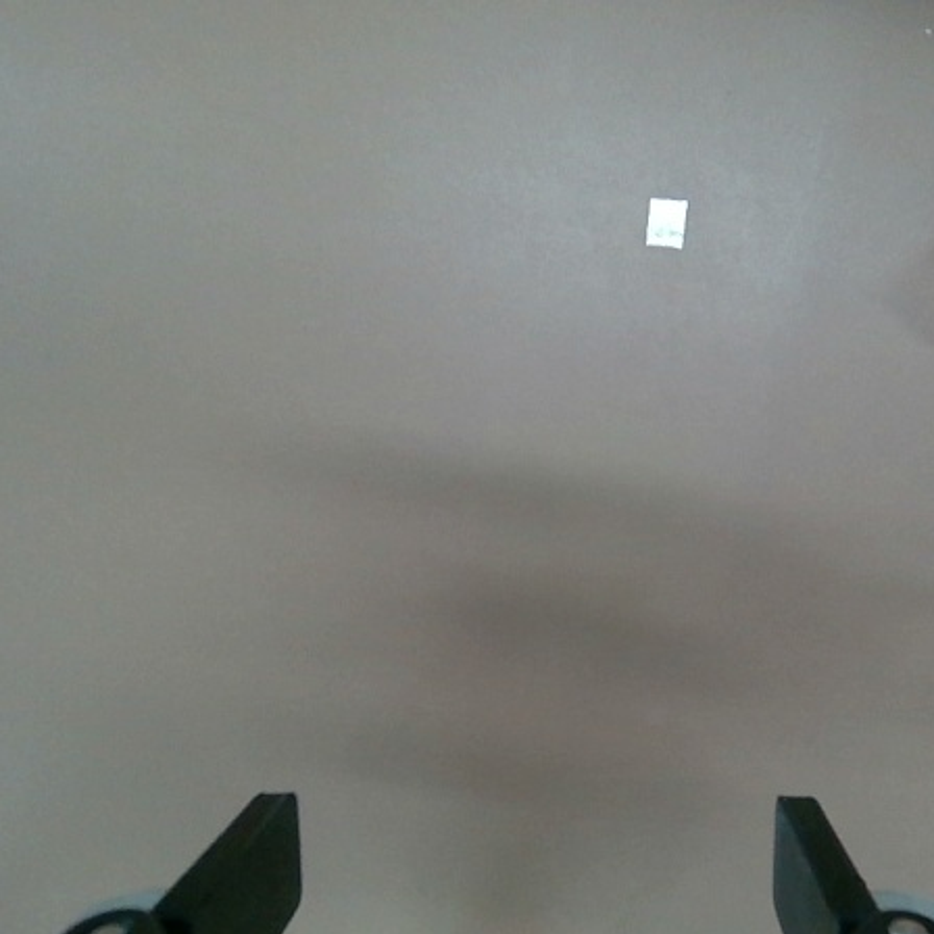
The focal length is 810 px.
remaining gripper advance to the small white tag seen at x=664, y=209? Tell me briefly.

About 0.379 m, forward only.

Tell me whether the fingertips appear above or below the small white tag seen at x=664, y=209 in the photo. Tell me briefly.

In the photo, the fingertips are below the small white tag seen at x=664, y=209.

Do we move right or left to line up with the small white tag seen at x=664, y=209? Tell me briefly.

right

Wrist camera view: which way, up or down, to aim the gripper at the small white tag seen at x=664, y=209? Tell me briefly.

Up, as the camera sees it.

